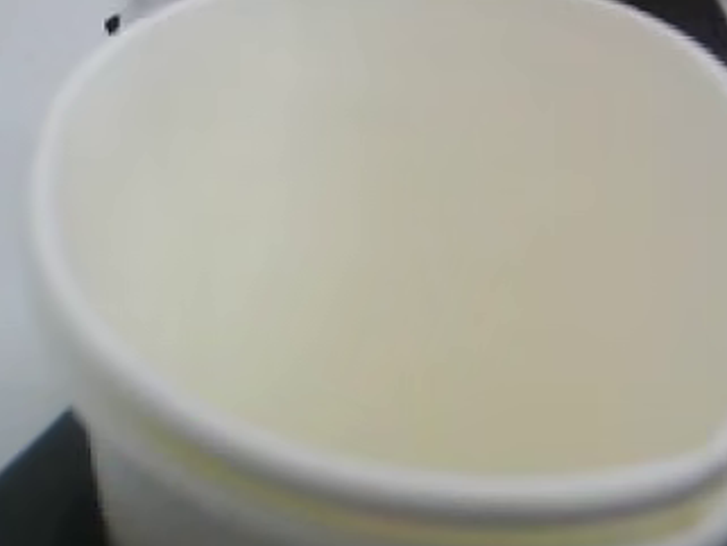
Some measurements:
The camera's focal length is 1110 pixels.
the point at (7, 363) vs the point at (57, 542) depth delta (centimetres)	21.4
farther-by the point at (5, 195) vs the point at (75, 485) (centimetres)	26.8
distance camera to the point at (39, 402) (centimetres)	29.3
camera depth of the point at (50, 71) (centimetres)	43.4
distance from camera to the point at (60, 411) (centimetres)	29.2
the point at (50, 71) / the point at (57, 542) distance (centimetres)	37.3
straight-line distance the point at (7, 363) to the point at (60, 411) (centimetres)	2.4
